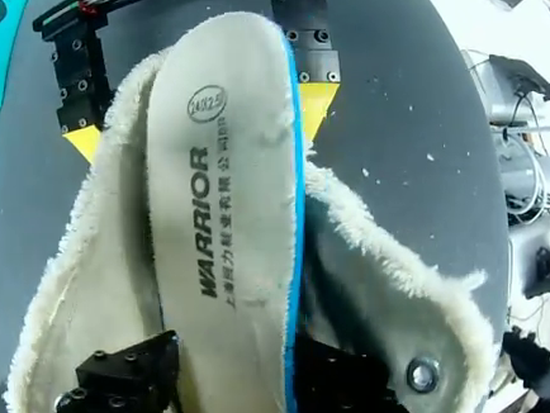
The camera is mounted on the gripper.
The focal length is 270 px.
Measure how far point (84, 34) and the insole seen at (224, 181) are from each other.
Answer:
0.097 metres
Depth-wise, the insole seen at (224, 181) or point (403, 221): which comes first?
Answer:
the insole seen at (224, 181)
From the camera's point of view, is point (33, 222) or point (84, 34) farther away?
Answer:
point (33, 222)
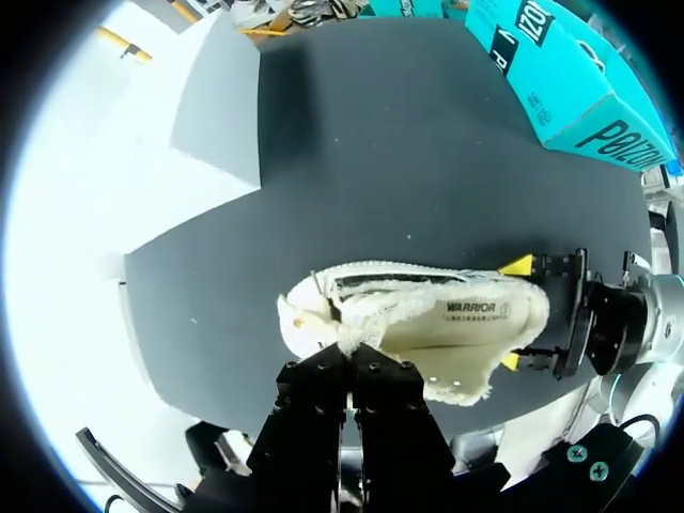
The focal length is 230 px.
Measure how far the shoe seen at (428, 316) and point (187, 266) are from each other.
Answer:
0.329 metres
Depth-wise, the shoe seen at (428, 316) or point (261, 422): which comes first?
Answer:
the shoe seen at (428, 316)
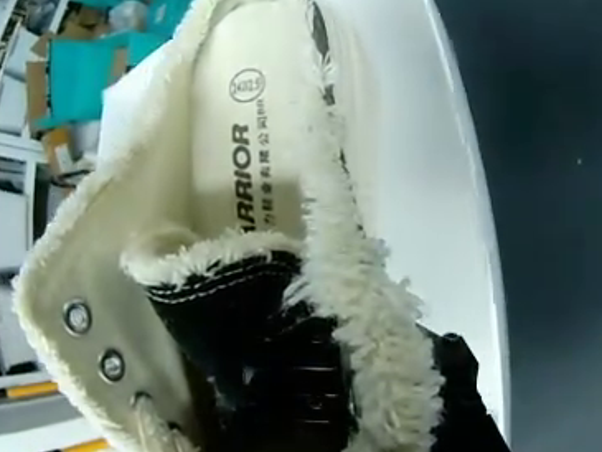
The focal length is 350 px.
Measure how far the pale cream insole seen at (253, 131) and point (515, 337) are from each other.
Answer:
0.236 metres
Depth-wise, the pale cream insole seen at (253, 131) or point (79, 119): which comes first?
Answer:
the pale cream insole seen at (253, 131)
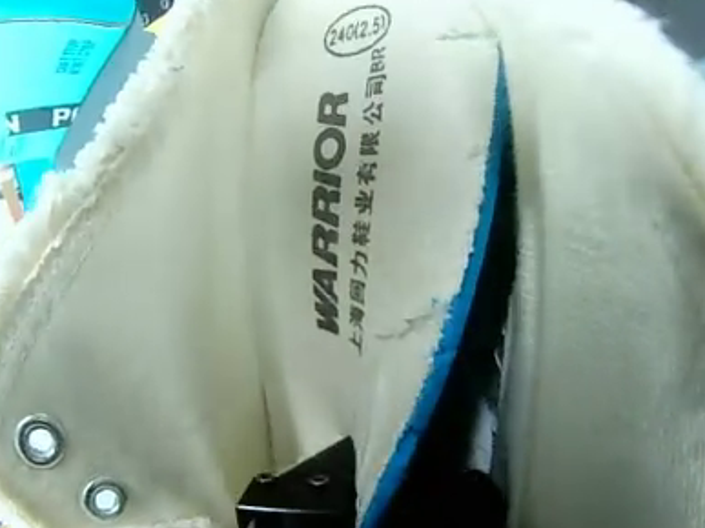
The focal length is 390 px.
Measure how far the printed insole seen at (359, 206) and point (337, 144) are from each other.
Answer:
0.015 metres
